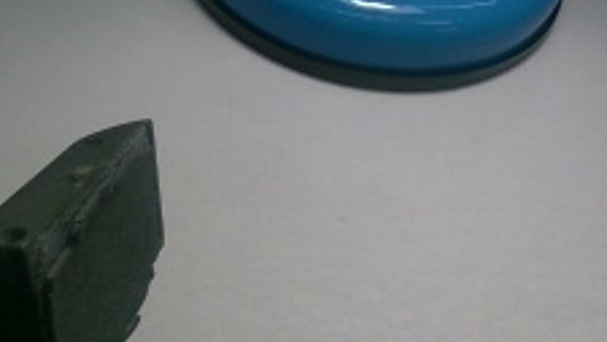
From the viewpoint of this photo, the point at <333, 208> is 0.15 m away.
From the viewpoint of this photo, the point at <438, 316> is 0.14 m away.
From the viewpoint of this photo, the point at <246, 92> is 0.17 m away.
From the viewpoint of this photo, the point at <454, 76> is 0.19 m away.
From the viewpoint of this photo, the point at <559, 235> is 0.16 m away.
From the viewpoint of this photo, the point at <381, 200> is 0.16 m away.
